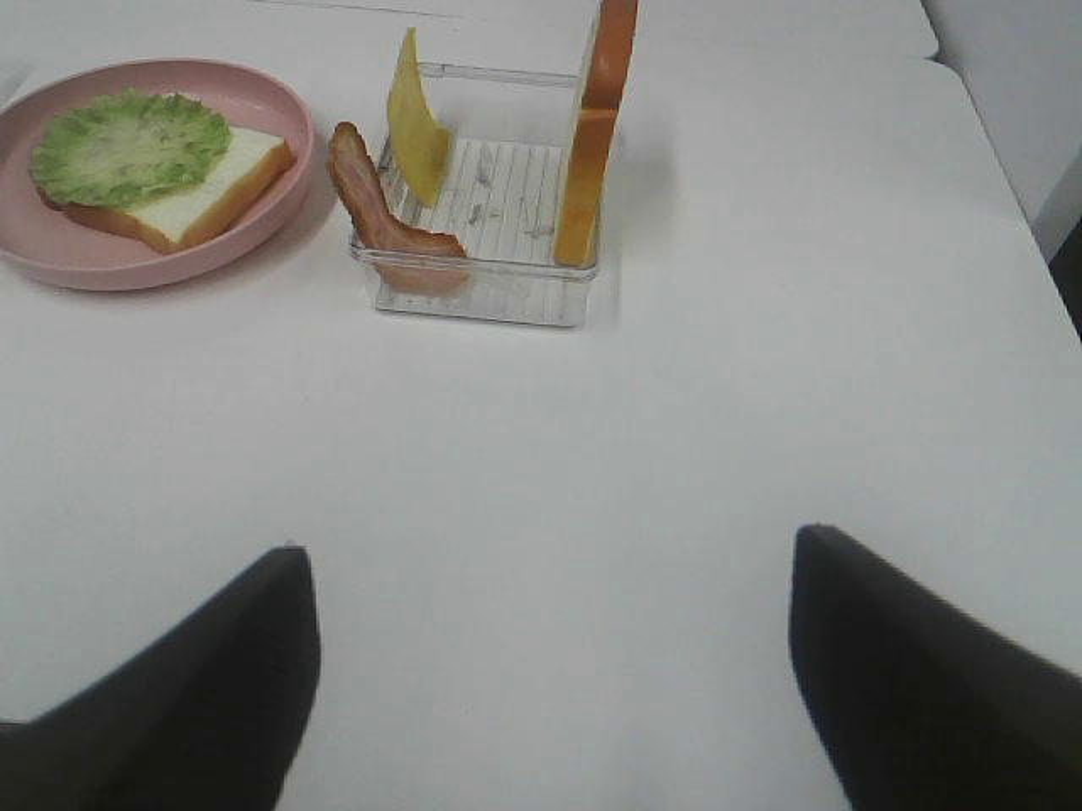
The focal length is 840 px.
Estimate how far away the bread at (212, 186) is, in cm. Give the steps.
Physical size ≈ 11.4 cm
Endpoints: (111, 232), (289, 152)
Size in the image = √((289 - 111)² + (232 - 152)²) = 195 px
Depth = focal length × physical size / size in the image = 840 × 11.4 / 195 = 49.1 cm
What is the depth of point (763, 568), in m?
0.380
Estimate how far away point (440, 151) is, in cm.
56.0
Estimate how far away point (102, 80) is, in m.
0.559
